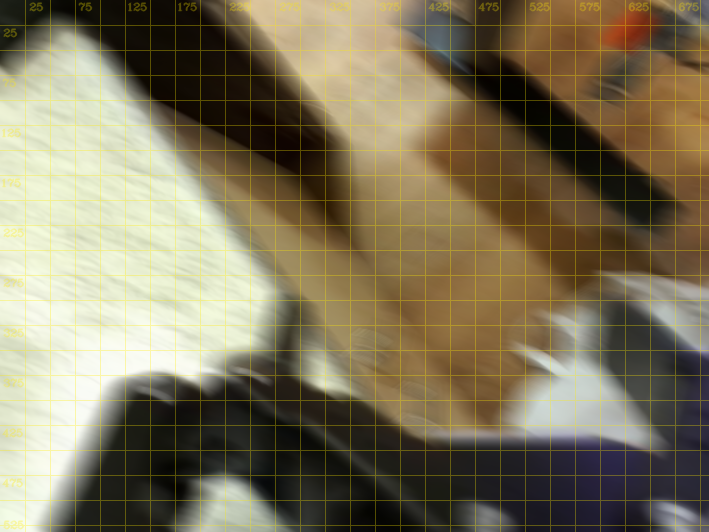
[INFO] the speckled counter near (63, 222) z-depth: 40.7 cm
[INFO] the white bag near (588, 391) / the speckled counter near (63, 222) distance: 83.7 cm
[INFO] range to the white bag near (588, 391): 91.9 cm
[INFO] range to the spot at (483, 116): 118.5 cm
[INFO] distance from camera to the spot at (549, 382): 99.9 cm
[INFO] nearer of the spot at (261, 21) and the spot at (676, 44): the spot at (676, 44)
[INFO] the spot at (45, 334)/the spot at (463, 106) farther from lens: the spot at (463, 106)
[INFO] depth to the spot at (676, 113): 113.7 cm
